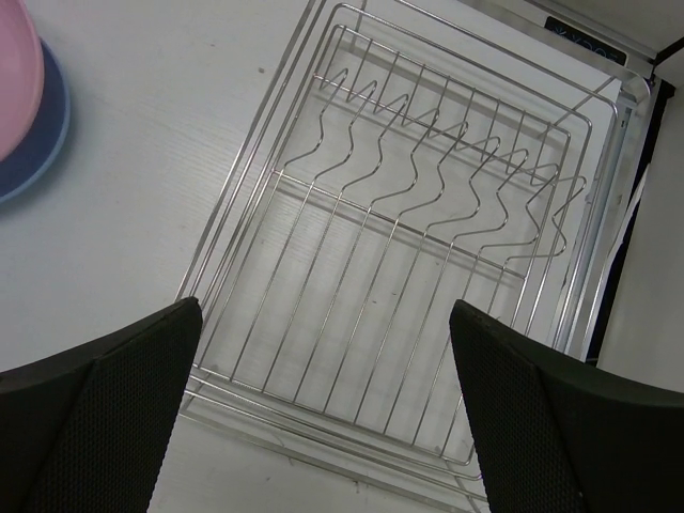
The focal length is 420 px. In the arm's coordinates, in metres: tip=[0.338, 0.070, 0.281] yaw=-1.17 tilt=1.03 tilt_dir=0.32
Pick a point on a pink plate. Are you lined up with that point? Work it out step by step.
Pink plate: pixel (22, 70)
Spot straight below the gripper: (298, 317)
Error right in the picture ≈ -0.269 m
Error up in the picture ≈ 0.229 m
Picture right, in the arm's axes = (cos(yaw), sin(yaw)) = (cos(-1.17), sin(-1.17)) = (0.390, -0.921)
Picture up, in the arm's axes = (-sin(yaw), cos(yaw)) = (0.921, 0.390)
Move = error right × picture right + error up × picture up = -0.269 × (0.390, -0.921) + 0.229 × (0.921, 0.390) = (0.106, 0.337) m
Goal = tip + move = (0.338, 0.070) + (0.106, 0.337) = (0.444, 0.407) m
Distance to move = √(0.106² + 0.337²) = 0.353 m
Lined up (within 0.02 m)? 0.353 ≥ 0.02, so no
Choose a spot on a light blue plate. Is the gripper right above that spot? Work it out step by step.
Light blue plate: pixel (36, 152)
Spot straight below the gripper: (298, 317)
Error right in the picture ≈ -0.240 m
Error up in the picture ≈ 0.143 m
Picture right, in the arm's axes = (cos(yaw), sin(yaw)) = (cos(-1.17), sin(-1.17)) = (0.390, -0.921)
Picture up, in the arm's axes = (-sin(yaw), cos(yaw)) = (0.921, 0.390)
Move = error right × picture right + error up × picture up = -0.240 × (0.390, -0.921) + 0.143 × (0.921, 0.390) = (0.038, 0.277) m
Goal = tip + move = (0.338, 0.070) + (0.038, 0.277) = (0.376, 0.347) m
Distance to move = √(0.038² + 0.277²) = 0.280 m
Lined up (within 0.02 m)? 0.280 ≥ 0.02, so no
